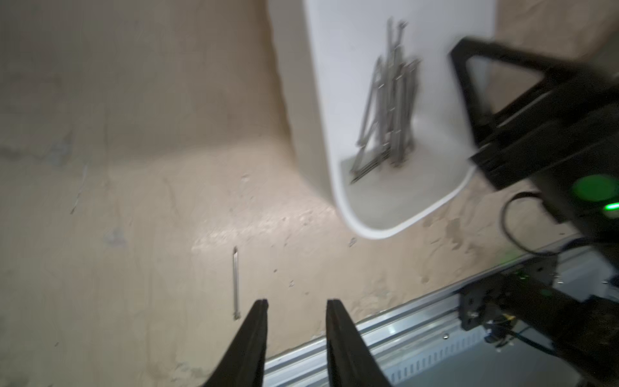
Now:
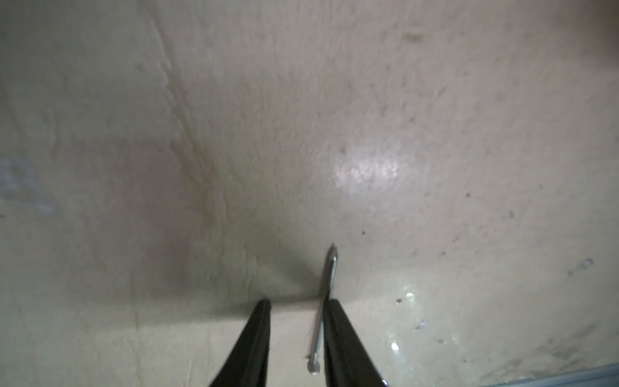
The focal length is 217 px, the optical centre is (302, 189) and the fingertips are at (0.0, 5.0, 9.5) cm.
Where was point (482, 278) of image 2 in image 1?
[309, 253]
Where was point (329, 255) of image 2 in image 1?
[234, 253]
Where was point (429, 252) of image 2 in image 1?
[279, 245]
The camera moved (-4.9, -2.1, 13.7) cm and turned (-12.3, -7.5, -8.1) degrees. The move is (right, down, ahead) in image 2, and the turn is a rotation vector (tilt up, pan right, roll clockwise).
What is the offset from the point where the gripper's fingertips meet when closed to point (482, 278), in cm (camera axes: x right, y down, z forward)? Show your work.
Same point in image 1: (309, 253)
Lens distortion: small
Corrected for the turn = (309, 253) rotated by (12.3, 7.5, 8.1) degrees = (331, 207)
Parallax in x = 331 − 482 = -151 px
Pixels from centre = 331 − 302 = 29 px
Depth = (focal length × move right − pixels from centre × move ahead) / parallax = (217 × (-4.9) − 29 × 13.7) / (-151) = (-1063.3 − 397.3) / (-151) = -1460.6 / (-151) = 9.7 cm
Right of the camera ≈ 8.1 cm
Down from the camera ≈ 3.7 cm
Offset = (right, down, depth) − fingertips = (8.1, 3.7, 9.7) − (0.0, 5.0, 9.5) = (8.1, -1.3, 0.2) cm
Would the fingertips close on that exact spot? no
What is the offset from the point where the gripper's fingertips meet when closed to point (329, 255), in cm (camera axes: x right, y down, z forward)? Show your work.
Same point in image 1: (234, 253)
Lens distortion: small
Corrected for the turn = (234, 253) rotated by (12.3, 7.5, 8.1) degrees = (261, 196)
Parallax in x = 261 − 329 = -68 px
Pixels from centre = 261 − 302 = -41 px
Depth = (focal length × move right − pixels from centre × move ahead) / parallax = (217 × (-4.9) − (-41) × 13.7) / (-68) = (-1063.3 − (-561.7)) / (-68) = -501.6 / (-68) = 7.4 cm
Right of the camera = (x − centre x) × depth / focal length = (329 − 302) × 7.4 / 217 = 0.9 cm
Down from the camera = (y − centre y) × depth / focal length = (255 − 189) × 7.4 / 217 = 2.3 cm
Offset = (right, down, depth) − fingertips = (0.9, 2.3, 7.4) − (0.0, 5.0, 9.5) = (0.9, -2.7, -2.1) cm
Would the fingertips close on that exact spot? no
